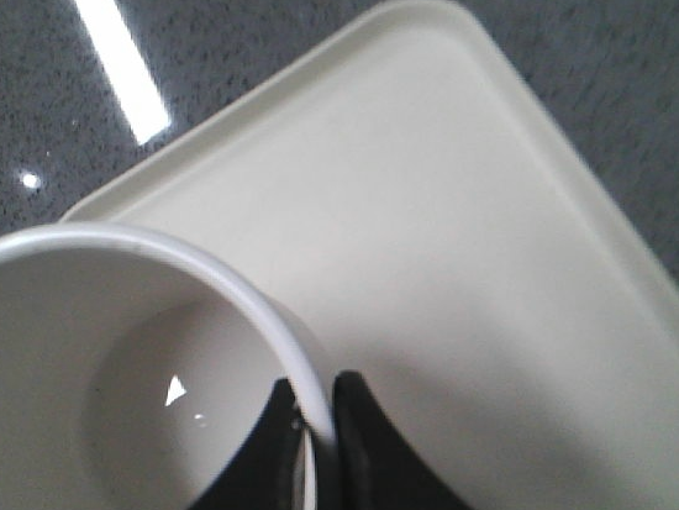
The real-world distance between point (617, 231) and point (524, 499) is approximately 0.099 m.
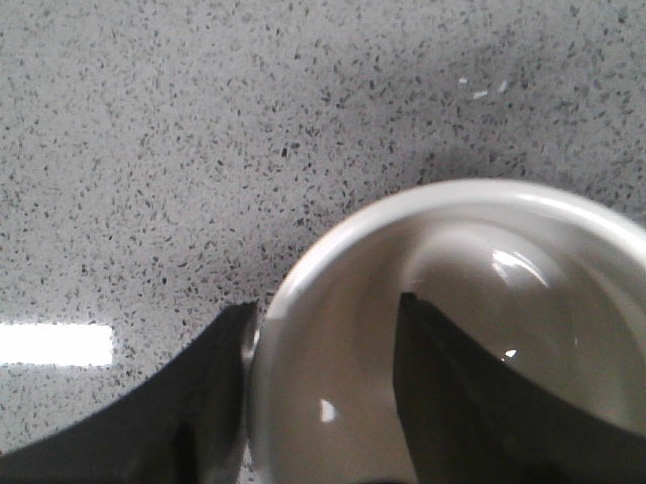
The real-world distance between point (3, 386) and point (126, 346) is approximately 0.065 m.
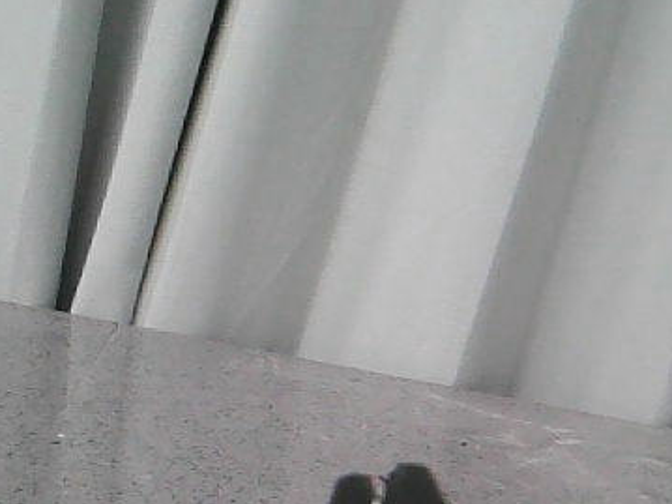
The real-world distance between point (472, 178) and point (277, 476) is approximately 0.295 m.
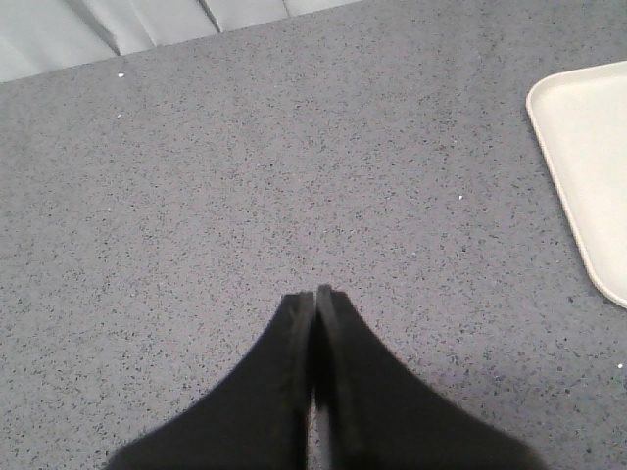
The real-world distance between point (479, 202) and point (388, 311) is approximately 0.115 m.
